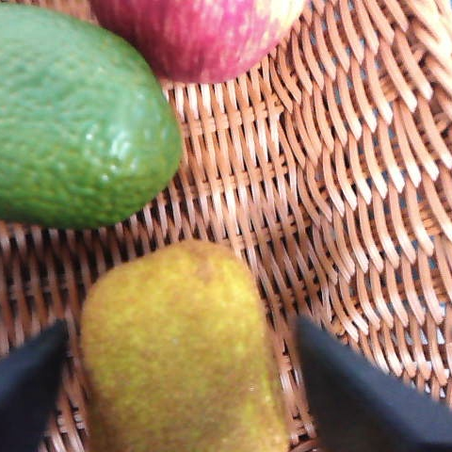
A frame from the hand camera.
Do the jaws appear to the left of the basket at pixel (364, 188)? Format: JSON
=> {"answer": true}
Locate the basket at pixel (364, 188) first; is the green fruit at pixel (24, 114) on its left or right side in the image? Format: JSON
=> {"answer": "left"}
Getting the green fruit at pixel (24, 114) to the yellow-brown fruit at pixel (181, 347) means moving it which way on screen, right or left? Format: JSON
=> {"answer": "right"}
On the screen, to get to the yellow-brown fruit at pixel (181, 347), which vertical direction does the basket at pixel (364, 188) need to take? Format: JSON
=> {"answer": "down"}
